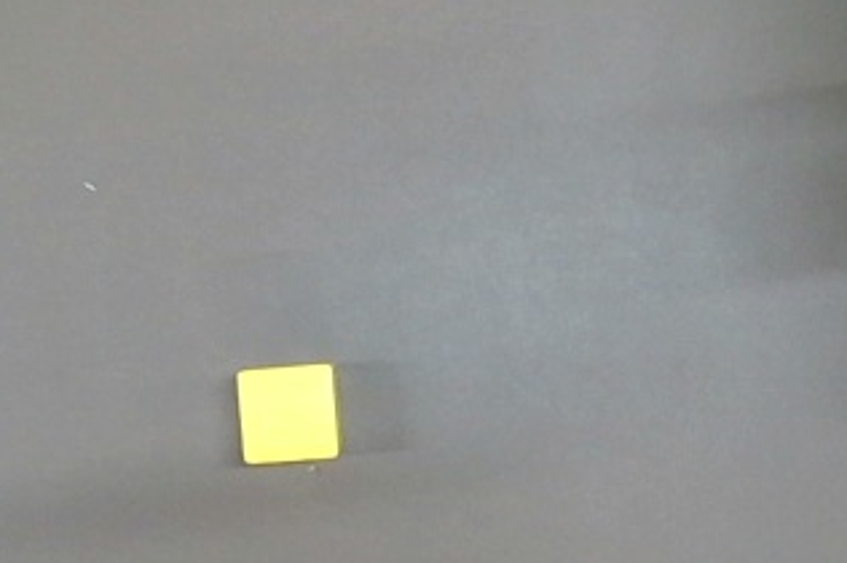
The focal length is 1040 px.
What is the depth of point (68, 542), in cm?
59.1
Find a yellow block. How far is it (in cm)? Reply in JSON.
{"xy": [290, 427], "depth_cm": 53.5}
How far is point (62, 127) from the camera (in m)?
0.588
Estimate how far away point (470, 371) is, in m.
0.580
